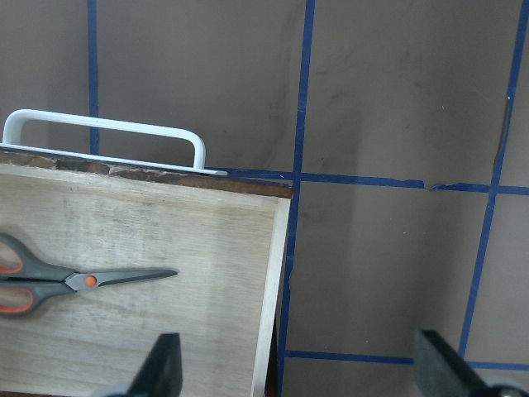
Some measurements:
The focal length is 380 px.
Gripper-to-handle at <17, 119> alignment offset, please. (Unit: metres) 0.212 left and 0.108 up
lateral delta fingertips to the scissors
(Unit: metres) 0.228 left
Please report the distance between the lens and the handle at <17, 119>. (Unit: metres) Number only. 0.306
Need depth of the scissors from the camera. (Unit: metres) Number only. 0.348
